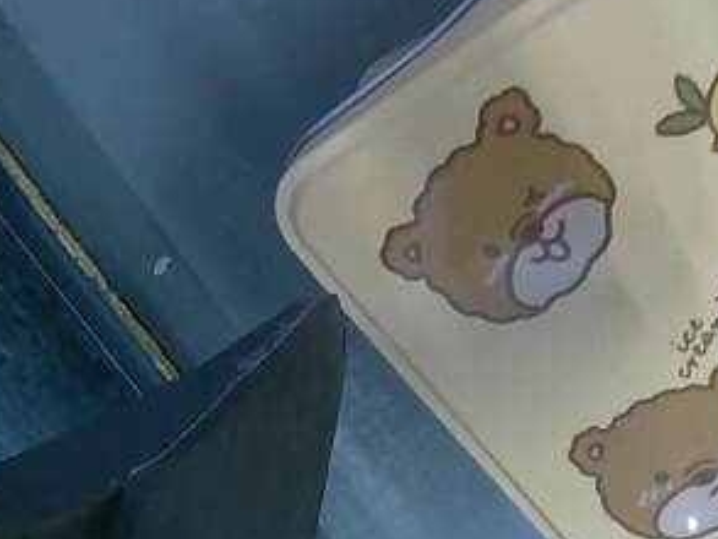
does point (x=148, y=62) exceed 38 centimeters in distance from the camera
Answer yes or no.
no
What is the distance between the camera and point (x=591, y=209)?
0.150 meters
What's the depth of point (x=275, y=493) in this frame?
0.120 meters
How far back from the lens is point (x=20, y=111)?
0.195 meters
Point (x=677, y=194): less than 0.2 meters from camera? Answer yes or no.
yes
